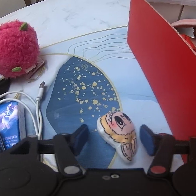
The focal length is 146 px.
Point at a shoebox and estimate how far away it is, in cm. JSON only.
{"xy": [187, 85], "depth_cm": 11.5}
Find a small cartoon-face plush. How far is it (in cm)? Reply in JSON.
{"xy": [119, 136], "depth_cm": 13.5}
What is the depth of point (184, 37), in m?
0.190
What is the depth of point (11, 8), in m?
0.691
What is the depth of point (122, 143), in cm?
13.4
